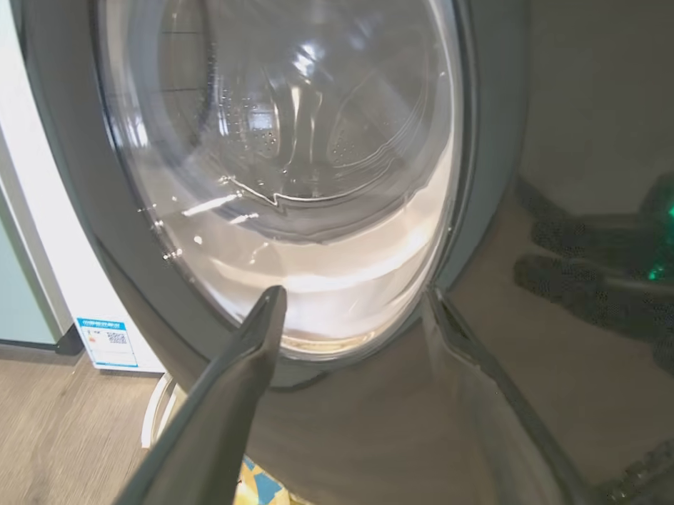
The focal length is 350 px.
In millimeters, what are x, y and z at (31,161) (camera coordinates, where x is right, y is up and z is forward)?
(-319, 95, 367)

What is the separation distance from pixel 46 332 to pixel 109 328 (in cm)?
10.2

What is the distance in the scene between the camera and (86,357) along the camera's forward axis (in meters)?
0.635

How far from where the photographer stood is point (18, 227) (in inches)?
16.65

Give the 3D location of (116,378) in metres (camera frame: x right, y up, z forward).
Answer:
(-0.374, -0.215, 0.610)

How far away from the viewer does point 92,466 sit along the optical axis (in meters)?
0.498

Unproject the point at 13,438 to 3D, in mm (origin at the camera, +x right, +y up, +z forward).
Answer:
(-475, -274, 517)

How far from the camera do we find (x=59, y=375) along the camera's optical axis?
1.984 ft

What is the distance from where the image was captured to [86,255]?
0.450m

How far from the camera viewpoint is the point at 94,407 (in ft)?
1.860

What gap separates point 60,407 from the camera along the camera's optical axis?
1.845ft

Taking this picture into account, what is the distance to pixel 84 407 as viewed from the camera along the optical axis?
564mm

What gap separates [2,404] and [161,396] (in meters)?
0.355

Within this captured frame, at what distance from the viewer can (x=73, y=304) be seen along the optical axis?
0.496 m

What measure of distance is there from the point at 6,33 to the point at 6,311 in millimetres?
389
